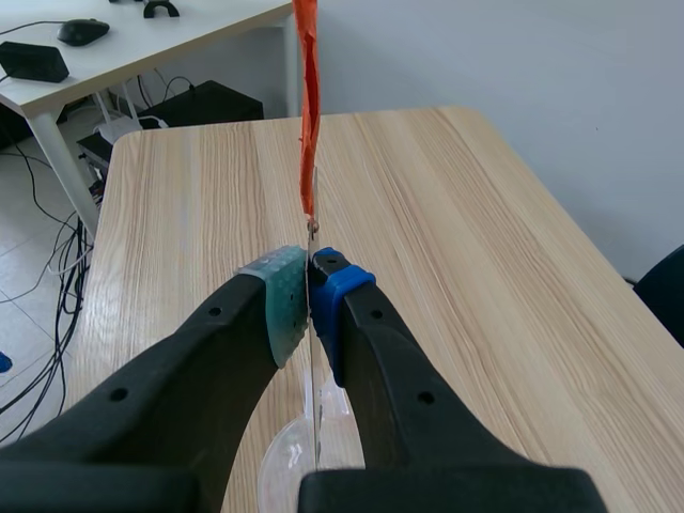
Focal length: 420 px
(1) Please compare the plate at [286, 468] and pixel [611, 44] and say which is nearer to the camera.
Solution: plate at [286, 468]
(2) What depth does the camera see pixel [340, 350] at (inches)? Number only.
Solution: 4.1
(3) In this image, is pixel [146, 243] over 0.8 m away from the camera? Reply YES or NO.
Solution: NO.
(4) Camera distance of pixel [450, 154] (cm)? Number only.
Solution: 65.7
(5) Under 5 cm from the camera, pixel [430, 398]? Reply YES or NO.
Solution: NO.
